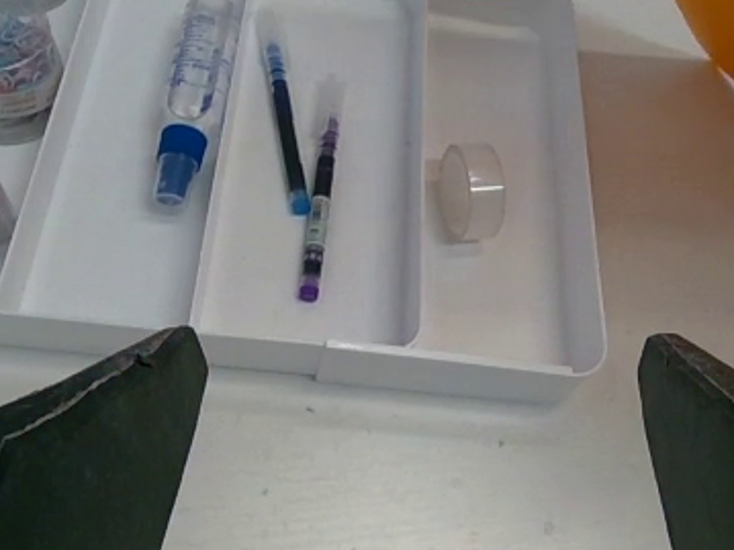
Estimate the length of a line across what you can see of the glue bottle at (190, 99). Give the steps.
Actual span ≈ 2.8 cm
Edges: (167, 96), (223, 105)
Span in the image = √((223 − 167)² + (105 − 96)²) = 57 px
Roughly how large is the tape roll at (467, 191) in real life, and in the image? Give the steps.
Actual span ≈ 5.2 cm
Edges: (471, 144), (471, 242)
Span in the image = 242 − 144 = 98 px
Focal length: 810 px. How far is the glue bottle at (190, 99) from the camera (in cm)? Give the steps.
Distance = focal length × actual span ÷ span in the image = 810 × 2.8 ÷ 57 = 39.8 cm
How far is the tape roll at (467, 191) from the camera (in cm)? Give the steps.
Distance = focal length × actual span ÷ span in the image = 810 × 5.2 ÷ 98 = 43.0 cm
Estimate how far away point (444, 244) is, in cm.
44.1
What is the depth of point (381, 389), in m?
0.391
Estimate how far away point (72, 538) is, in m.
0.101
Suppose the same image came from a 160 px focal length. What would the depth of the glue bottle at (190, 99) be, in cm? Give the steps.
Distance = focal length × actual span ÷ span in the image = 160 × 2.8 ÷ 57 = 7.9 cm
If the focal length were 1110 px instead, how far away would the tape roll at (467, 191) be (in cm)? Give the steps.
Distance = focal length × actual span ÷ span in the image = 1110 × 5.2 ÷ 98 = 58.9 cm
